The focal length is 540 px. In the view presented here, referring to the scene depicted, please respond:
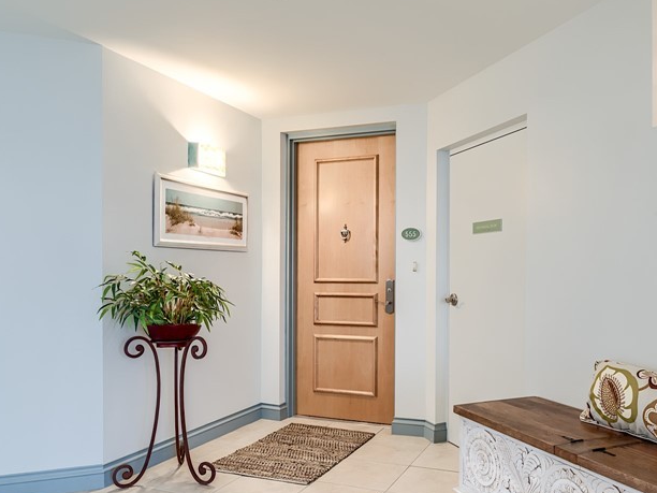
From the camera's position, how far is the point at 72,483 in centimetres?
297

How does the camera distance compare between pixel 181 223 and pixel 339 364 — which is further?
pixel 339 364

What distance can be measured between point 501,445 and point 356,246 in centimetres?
228

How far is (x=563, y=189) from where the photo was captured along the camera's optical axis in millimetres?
2611

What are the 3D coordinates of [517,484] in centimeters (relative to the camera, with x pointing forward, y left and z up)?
(210, -78, -98)

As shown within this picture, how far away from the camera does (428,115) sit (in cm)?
393

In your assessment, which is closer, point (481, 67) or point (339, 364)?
point (481, 67)

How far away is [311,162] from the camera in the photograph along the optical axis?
4503mm

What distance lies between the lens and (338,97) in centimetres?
395

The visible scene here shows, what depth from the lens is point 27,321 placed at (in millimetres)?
2983

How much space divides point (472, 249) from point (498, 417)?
1.42 meters

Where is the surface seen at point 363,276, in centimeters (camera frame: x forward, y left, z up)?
(422, -29, -24)

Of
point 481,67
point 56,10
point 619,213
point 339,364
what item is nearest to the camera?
point 619,213

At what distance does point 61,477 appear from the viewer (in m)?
2.96

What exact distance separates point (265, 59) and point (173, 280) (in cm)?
138

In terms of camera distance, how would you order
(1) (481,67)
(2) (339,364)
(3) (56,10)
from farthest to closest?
1. (2) (339,364)
2. (1) (481,67)
3. (3) (56,10)

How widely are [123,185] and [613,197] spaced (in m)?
2.59

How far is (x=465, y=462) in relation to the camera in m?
2.46

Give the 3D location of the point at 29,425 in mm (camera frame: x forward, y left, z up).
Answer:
(2951, 1551, -949)

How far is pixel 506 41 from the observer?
2.91m

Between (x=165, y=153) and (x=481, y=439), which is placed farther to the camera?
(x=165, y=153)

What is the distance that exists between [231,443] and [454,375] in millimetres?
1627

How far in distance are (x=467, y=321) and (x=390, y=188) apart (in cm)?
123
